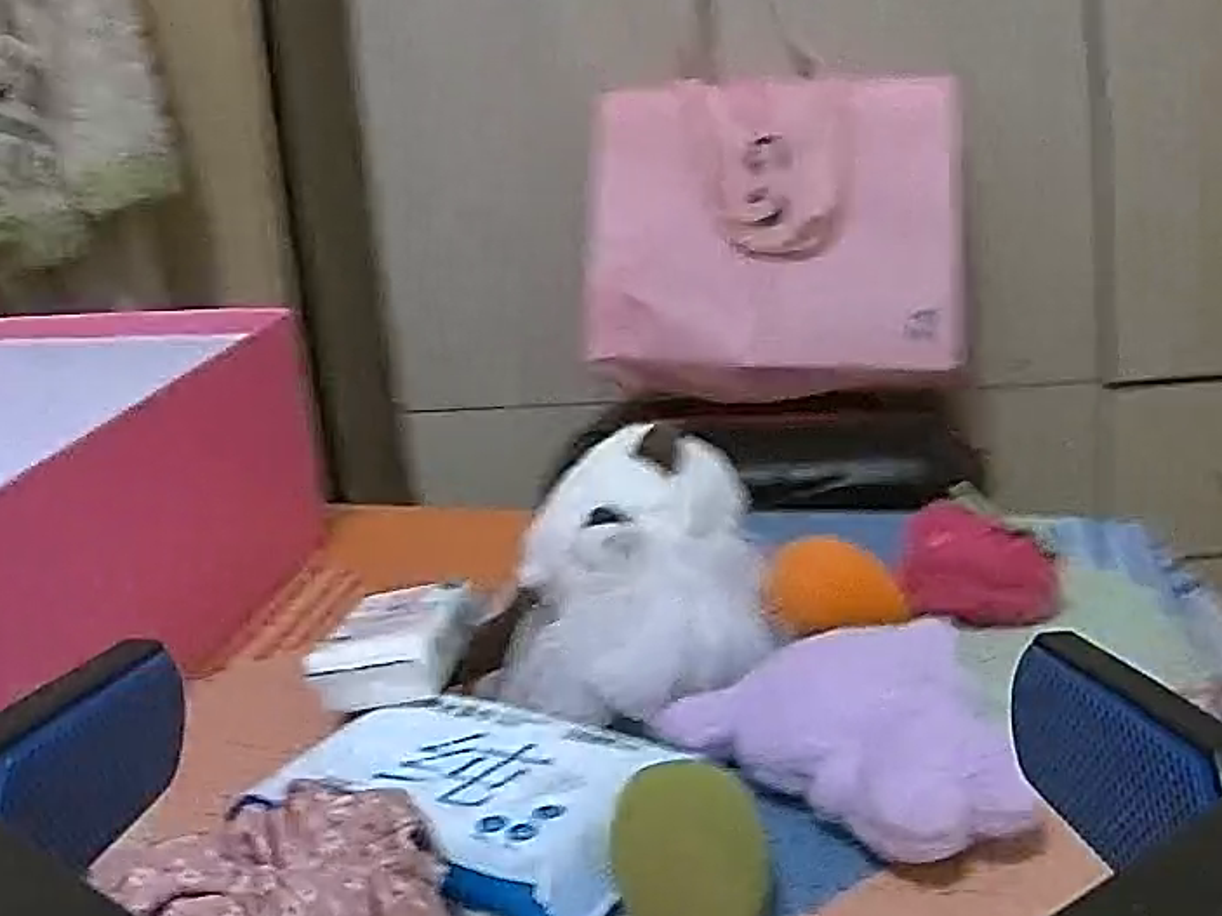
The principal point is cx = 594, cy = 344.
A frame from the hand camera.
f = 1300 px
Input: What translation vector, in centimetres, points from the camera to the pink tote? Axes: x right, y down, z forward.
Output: [14.9, -10.9, 106.4]
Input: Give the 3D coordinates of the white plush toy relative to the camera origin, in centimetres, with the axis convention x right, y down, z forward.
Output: [1.1, 7.8, 39.5]
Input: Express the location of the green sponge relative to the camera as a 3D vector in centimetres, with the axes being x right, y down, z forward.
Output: [2.2, 11.5, 29.7]
